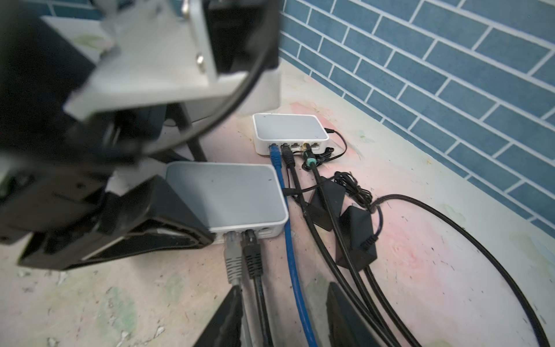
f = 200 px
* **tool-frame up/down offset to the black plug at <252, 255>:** down by 30 millimetres
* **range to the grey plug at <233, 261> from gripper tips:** 67 millimetres
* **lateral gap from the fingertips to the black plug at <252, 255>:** left by 22 millimetres
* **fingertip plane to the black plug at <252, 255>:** 52 millimetres
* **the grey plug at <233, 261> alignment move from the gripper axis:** left by 36 millimetres, down by 31 millimetres
